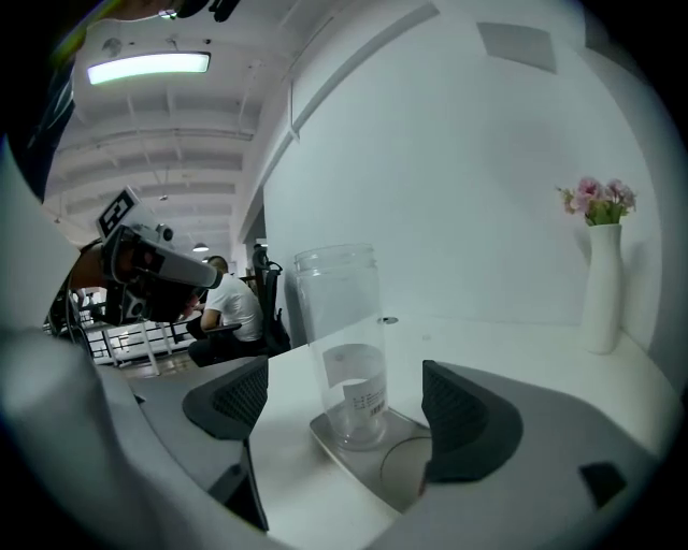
<question>checking depth order, the point at 248,197 or the point at 368,127 nearer the camera?</question>
<answer>The point at 368,127</answer>
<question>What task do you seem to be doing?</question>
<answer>I seem to be either picking up the clear container from the grey tray or placing it there.</answer>
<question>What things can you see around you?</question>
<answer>I can see a clear container, a grey tray, a white table, a white vase with pink flowers, a seated person, a ceiling light and another gripper-like device.</answer>
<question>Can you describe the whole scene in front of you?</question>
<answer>A clear, open-topped container stands on a grey tray on a white table, between the two dark-tipped jaws of your gripper. A white vase of pink flowers stands to the right against a pale wall. On the left, a person in a white shirt sits in the background near another gripper-like device, under a bright ceiling light.</answer>
<question>What distance is the point seen at 358,378 from the camera at, in centimeters?</question>
<answer>12.0cm</answer>
<question>From the camera's viewpoint, is the point at 299,359 closer in than the point at 352,165? Write 1 for yes and 0 for no.</question>
<answer>1</answer>
